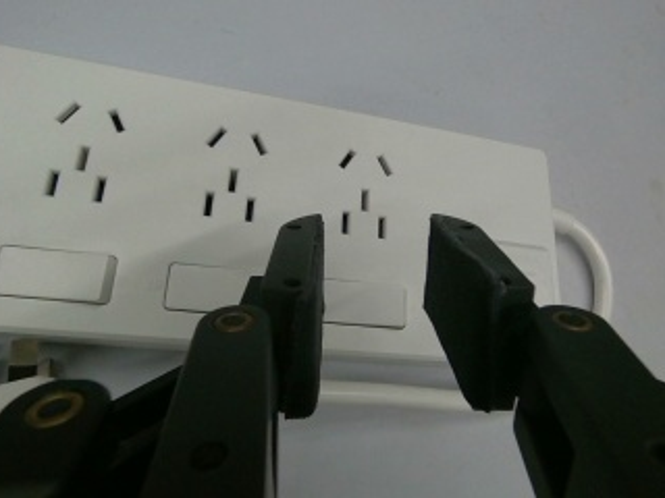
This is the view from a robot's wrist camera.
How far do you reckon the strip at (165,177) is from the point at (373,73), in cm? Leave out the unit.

10.5

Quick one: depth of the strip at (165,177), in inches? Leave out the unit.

5.5

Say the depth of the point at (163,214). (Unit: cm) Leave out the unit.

13.7

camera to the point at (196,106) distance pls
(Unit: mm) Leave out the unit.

149

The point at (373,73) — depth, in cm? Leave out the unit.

19.7

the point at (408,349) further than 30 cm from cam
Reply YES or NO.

NO

